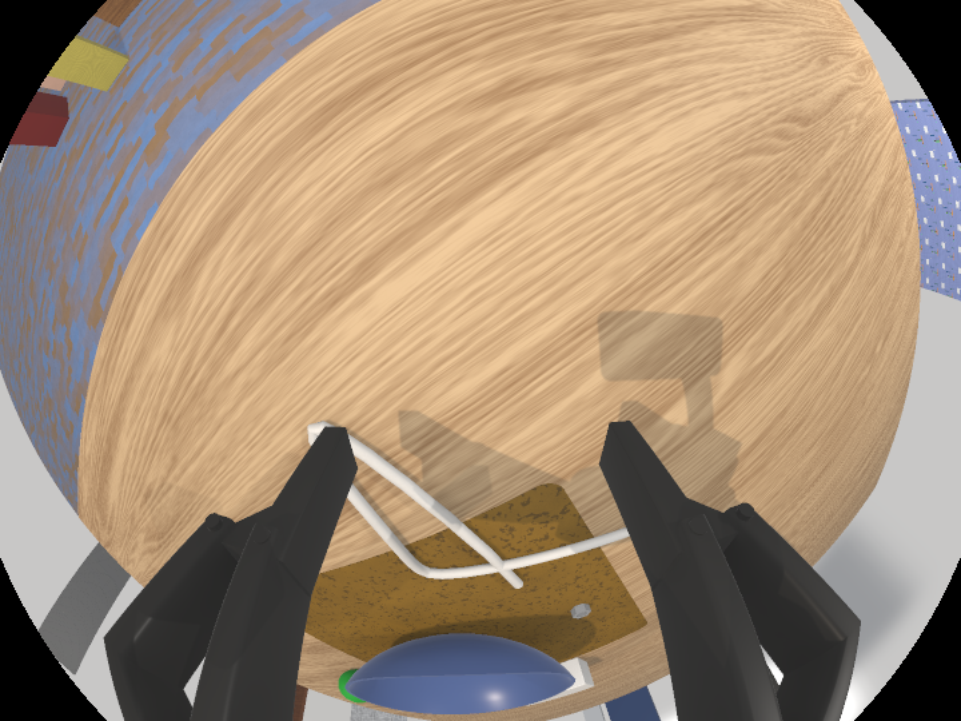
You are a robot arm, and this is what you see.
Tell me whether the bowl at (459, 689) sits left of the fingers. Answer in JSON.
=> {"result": true}
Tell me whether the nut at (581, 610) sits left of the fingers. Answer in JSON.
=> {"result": false}
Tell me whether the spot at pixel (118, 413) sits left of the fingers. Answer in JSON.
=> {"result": true}
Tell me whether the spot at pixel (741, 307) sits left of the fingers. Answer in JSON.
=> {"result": false}
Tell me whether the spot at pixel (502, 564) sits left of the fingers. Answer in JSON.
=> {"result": false}
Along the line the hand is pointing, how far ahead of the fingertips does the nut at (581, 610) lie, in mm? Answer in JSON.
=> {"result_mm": 12}
